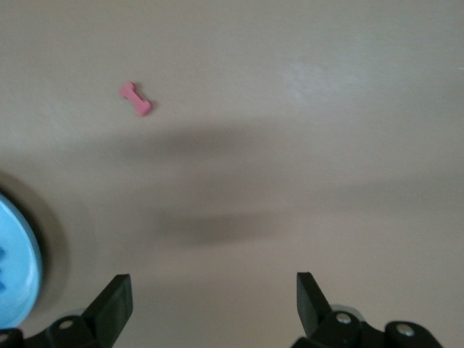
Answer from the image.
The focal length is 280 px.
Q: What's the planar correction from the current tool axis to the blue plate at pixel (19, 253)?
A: Left: 22.0 centimetres and down: 4.1 centimetres.
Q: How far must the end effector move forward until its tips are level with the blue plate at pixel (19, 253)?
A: About 13.6 centimetres.
